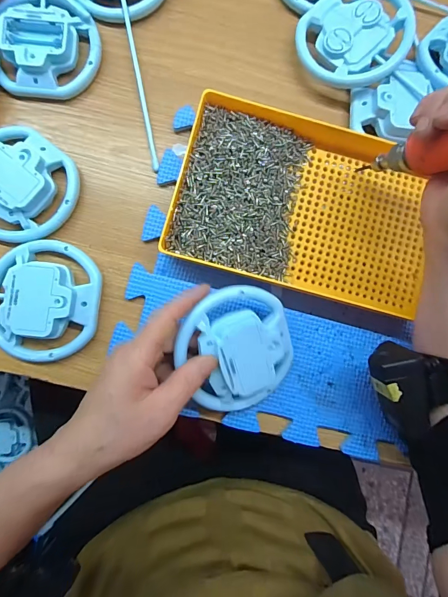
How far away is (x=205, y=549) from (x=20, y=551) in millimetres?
164

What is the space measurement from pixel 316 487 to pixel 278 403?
0.715 feet

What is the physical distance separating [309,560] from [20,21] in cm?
56.1

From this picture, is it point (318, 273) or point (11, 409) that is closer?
point (318, 273)

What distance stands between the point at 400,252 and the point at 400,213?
0.04 m

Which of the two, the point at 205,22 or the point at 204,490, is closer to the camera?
the point at 205,22

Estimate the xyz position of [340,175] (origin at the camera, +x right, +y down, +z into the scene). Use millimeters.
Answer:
(109, -116, 321)

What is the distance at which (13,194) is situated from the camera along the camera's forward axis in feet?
0.97

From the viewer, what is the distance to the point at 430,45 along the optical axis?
0.33 metres

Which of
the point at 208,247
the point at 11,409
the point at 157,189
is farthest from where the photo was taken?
the point at 11,409

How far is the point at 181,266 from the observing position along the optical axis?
0.32m

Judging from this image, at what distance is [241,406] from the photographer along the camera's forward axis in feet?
1.01

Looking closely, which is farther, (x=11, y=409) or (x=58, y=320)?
(x=11, y=409)

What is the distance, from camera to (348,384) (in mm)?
327

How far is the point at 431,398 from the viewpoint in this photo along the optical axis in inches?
10.35

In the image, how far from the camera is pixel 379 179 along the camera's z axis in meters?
0.32

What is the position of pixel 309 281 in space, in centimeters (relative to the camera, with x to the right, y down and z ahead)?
(7.8, -1.7, 31.8)

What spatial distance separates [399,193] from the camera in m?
0.32

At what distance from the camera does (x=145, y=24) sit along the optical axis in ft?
1.08

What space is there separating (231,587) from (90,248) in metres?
0.29

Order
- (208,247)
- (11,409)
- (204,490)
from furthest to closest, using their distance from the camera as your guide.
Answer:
(11,409) → (204,490) → (208,247)

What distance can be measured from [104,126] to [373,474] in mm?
614

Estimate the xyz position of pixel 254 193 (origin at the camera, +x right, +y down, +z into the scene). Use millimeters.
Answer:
(27, -93, 302)
